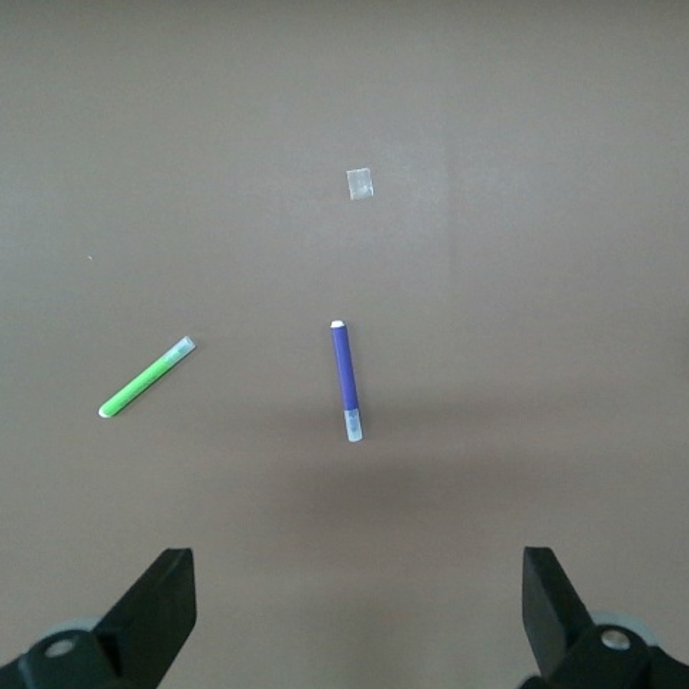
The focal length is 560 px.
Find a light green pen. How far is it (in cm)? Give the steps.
Position in the image: (114, 405)
Opposite edges: (101, 415), (191, 341)
Apparent size = sqrt((191 - 101)**2 + (415 - 341)**2) = 117 px
Actual size ~ 13.3 cm
Depth = focal length * actual size / apparent size = 560 * 13.3 / 117 = 63.7 cm
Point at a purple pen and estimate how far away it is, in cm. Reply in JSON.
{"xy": [340, 338], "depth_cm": 59.5}
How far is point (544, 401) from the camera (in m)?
0.606
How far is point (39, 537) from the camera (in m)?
0.647
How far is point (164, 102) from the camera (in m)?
0.580
